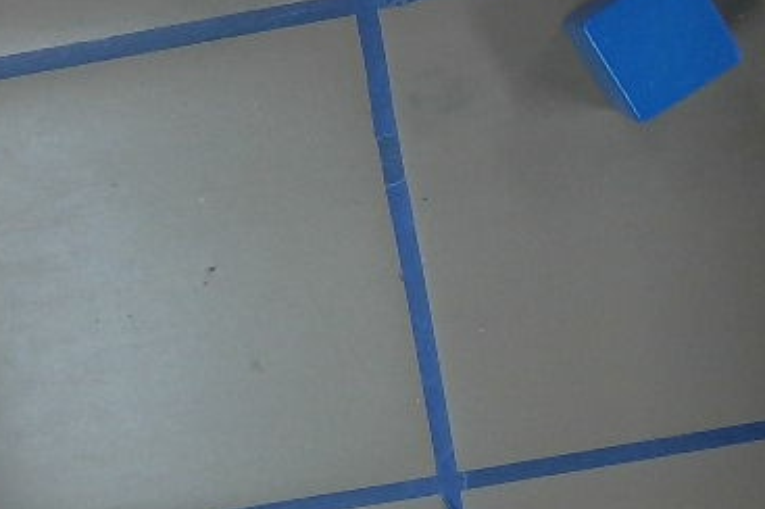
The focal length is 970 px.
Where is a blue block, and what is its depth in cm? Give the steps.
Location: (651, 38)
Edge pixels: (594, 76), (714, 4)
Apparent size = √((714 - 594)² + (76 - 4)²) = 140 px
Real size ≈ 5.4 cm
Distance = focal length · real size / apparent size = 970 · 5.4 / 140 = 37.4 cm
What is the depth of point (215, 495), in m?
0.49
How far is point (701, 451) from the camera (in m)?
0.48
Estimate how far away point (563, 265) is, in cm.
46.3
